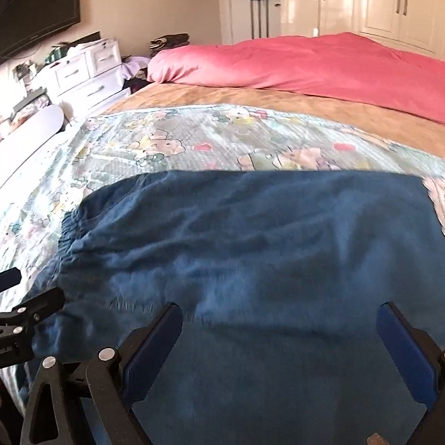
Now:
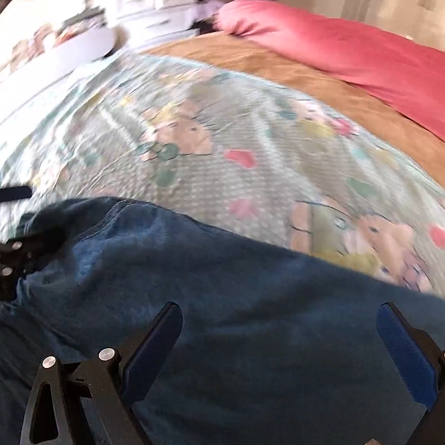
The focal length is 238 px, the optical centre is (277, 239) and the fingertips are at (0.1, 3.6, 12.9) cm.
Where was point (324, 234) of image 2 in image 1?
[261, 163]
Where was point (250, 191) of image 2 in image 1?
[213, 159]
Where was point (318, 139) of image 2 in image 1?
[246, 126]
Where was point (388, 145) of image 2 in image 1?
[295, 114]
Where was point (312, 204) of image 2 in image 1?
[250, 153]
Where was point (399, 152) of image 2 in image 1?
[303, 115]
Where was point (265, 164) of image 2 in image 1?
[218, 145]
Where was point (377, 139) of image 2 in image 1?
[286, 113]
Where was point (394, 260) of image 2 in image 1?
[309, 162]
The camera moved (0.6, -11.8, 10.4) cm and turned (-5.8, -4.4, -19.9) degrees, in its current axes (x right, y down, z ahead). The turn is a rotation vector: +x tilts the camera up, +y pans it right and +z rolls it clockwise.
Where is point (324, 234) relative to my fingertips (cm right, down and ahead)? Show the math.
Same point in image 1: (261, 163)
Lens distortion: small
Without the rotation = (261, 163) rotated by (5.8, 4.4, 19.9) degrees = (311, 138)
Shift in y = 138 - 234 = -96 px
Pixels from centre = 138 - 239 = -101 px
Depth = (focal length * move down - pixels from centre * move ahead) / shift = (238 * (-11.8) - (-101) * 10.4) / (-96) = (-2808.4 - (-1050.4)) / (-96) = -1758 / (-96) = 18.3 cm
Right of the camera = (x - centre x) * depth / focal length = (324 - 277) * 18.3 / 238 = 3.6 cm
Down from the camera = (y - centre y) * depth / focal length = (234 - 239) * 18.3 / 238 = -0.4 cm
From the fingertips = (right, down, depth) - fingertips = (3.6, -0.4, 18.3) - (0.1, 3.6, 12.9) = (3.5, -4.0, 5.4) cm
Would the fingertips close on that exact spot? no
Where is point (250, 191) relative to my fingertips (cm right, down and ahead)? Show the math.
Same point in image 1: (213, 159)
Lens distortion: too large to triangulate
Depth by eye ≈ 18.5 cm
Right of the camera ≈ -2.1 cm
Down from the camera ≈ -3.9 cm
From the fingertips = (right, down, depth) - fingertips = (-2.1, -3.9, 18.5) - (0.1, 3.6, 12.9) = (-2.2, -7.5, 5.6) cm
Would the fingertips close on that exact spot? no
